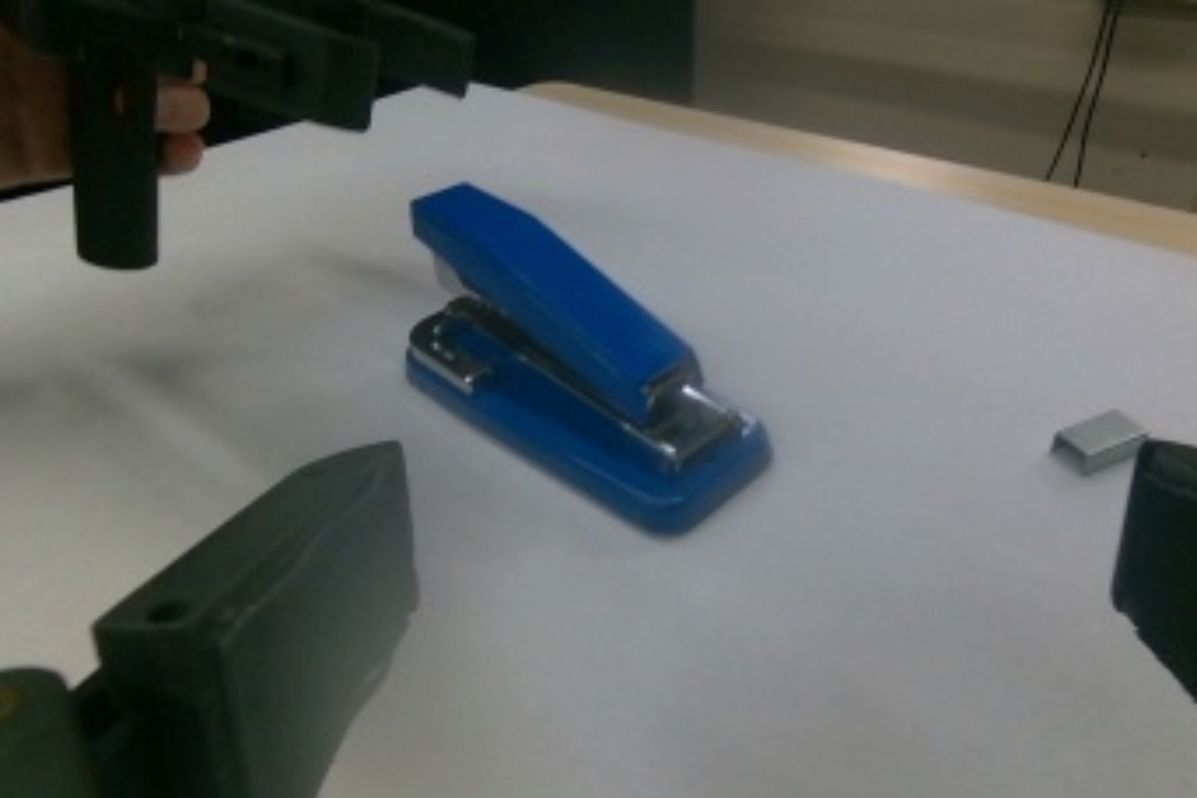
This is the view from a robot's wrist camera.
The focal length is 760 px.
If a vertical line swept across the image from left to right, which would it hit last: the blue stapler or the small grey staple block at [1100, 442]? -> the small grey staple block
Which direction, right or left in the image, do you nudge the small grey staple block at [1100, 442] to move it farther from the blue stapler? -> right
